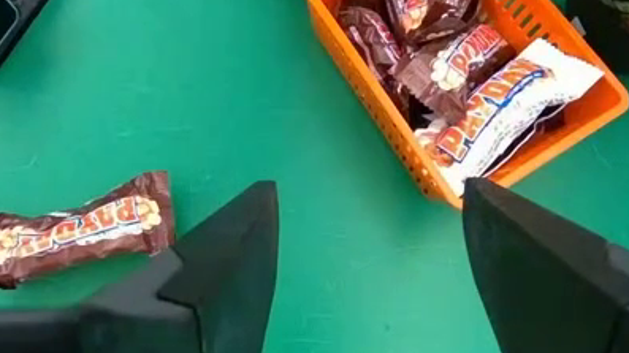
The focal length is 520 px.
To bring the tool in line with the dark pot at (618, 34), nudge it right.
The gripper's remaining advance to be level with the brown PayDay bar at (72, 228) is 4.4 inches.
The side offset from the fingertips to the brown PayDay bar at (72, 228) works out to 5.0 inches left.
Along where the gripper points, the separation between its tips and the dark pot at (618, 34) is 7.4 inches.
Ignoring sideways offset, the white-and-orange PayDay bar at (509, 100) is ahead of the fingertips along the approach axis by 5.8 inches.
Measured in the wrist cam image, the brown PayDay bar at (72, 228)'s vertical distance from the end effector's aim line is 3.0 inches down.
With respect to the fingers, the white-and-orange PayDay bar at (509, 100) is located on the right.
